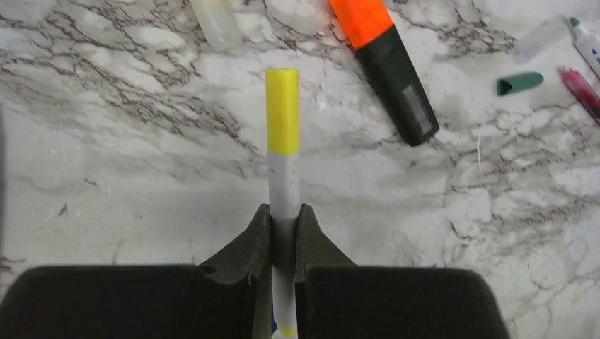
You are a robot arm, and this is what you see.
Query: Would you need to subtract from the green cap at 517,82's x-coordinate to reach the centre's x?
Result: yes
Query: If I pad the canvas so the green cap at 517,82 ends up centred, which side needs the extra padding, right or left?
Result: right
